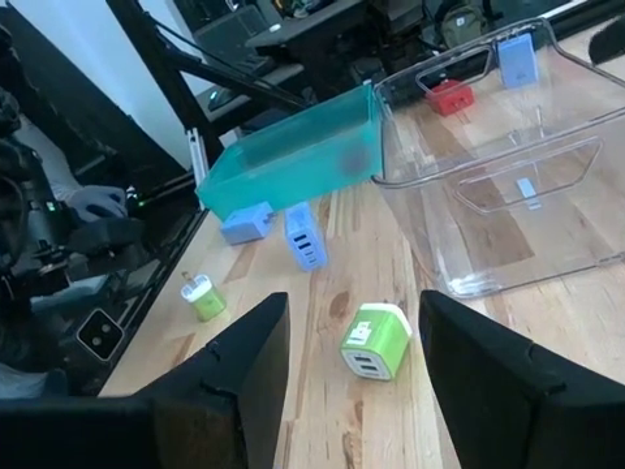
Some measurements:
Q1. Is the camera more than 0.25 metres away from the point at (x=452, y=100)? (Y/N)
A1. Y

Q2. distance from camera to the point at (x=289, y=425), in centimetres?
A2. The depth is 27.7 centimetres.

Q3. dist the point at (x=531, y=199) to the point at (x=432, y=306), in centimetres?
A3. approx 17.8 centimetres

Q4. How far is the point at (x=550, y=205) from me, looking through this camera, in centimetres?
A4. I'd estimate 24.2 centimetres.

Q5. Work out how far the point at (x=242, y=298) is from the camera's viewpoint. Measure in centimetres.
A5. Around 43.2 centimetres.

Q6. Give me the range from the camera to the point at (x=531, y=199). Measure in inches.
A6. Approximately 9.4 inches.

